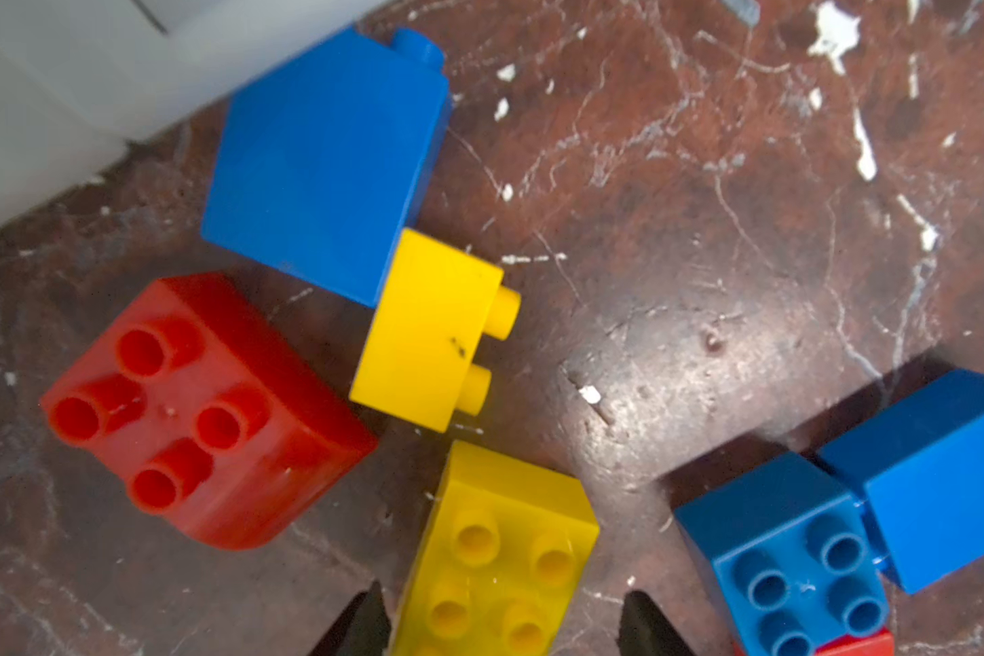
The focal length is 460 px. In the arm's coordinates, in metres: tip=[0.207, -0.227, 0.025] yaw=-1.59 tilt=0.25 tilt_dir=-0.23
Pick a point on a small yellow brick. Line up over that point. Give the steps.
Small yellow brick: pixel (511, 533)
Going straight down, the gripper lands at: (498, 622)
Offset right in the picture ≈ 0.002 m
Offset up in the picture ≈ 0.022 m
Picture right, in the arm's axes = (cos(yaw), sin(yaw)) = (cos(-1.59), sin(-1.59)) = (-0.019, -1.000)
Picture up, in the arm's axes = (-sin(yaw), cos(yaw)) = (1.000, -0.019)
Move = offset right * picture right + offset up * picture up = 0.002 * (-0.019, -1.000) + 0.022 * (1.000, -0.019) = (0.022, -0.002) m
Target = tip + move = (0.207, -0.227) + (0.022, -0.002) = (0.229, -0.229) m
Length of the move = sqrt(0.022^2 + (-0.002)^2) = 0.022 m
Lined up before the move (within 0.02 m)? 0.022 >= 0.02, so no
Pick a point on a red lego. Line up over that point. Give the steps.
Red lego: pixel (194, 403)
Going straight down, the gripper lands at: (498, 622)
Offset right in the picture ≈ -0.054 m
Offset up in the picture ≈ 0.045 m
Picture right, in the arm's axes = (cos(yaw), sin(yaw)) = (cos(-1.59), sin(-1.59)) = (-0.019, -1.000)
Picture up, in the arm's axes = (-sin(yaw), cos(yaw)) = (1.000, -0.019)
Move = offset right * picture right + offset up * picture up = -0.054 * (-0.019, -1.000) + 0.045 * (1.000, -0.019) = (0.046, 0.053) m
Target = tip + move = (0.207, -0.227) + (0.046, 0.053) = (0.253, -0.174) m
Length of the move = sqrt(0.046^2 + 0.053^2) = 0.070 m
Lined up before the move (within 0.02 m)? 0.070 >= 0.02, so no
